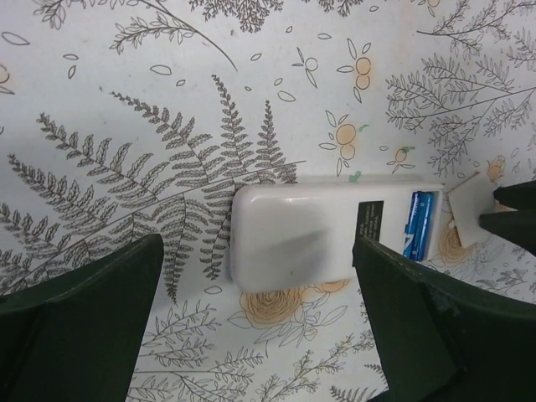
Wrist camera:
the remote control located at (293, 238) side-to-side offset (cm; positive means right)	1.7
